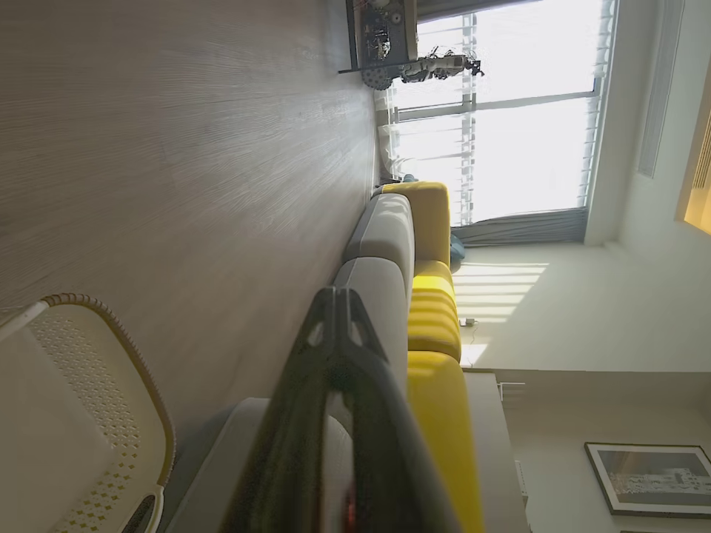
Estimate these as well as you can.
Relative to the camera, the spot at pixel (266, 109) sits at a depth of 1.2 m.
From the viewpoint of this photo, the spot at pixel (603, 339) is 2.8 m away.
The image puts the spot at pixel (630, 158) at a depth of 3.8 m.
